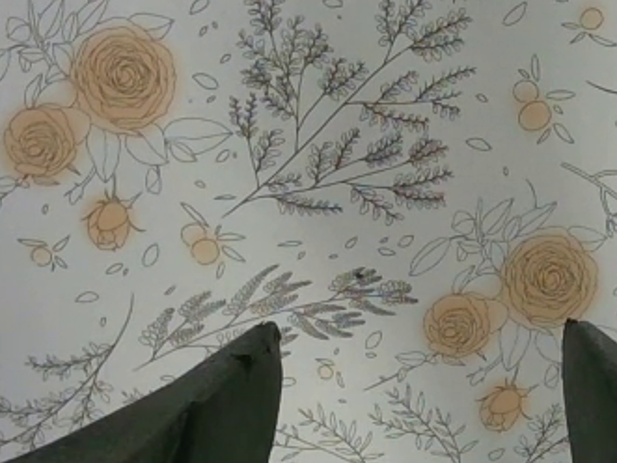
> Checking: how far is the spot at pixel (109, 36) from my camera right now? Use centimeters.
Its depth is about 28.9 cm.
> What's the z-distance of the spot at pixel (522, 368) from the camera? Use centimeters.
Maybe 28.7 cm.
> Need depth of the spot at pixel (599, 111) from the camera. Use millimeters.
The depth is 271 mm.
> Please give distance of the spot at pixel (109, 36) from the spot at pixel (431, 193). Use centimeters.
About 13.5 cm apart.
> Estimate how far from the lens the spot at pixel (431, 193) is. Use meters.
0.282 m from the camera.
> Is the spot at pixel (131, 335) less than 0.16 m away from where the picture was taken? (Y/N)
N
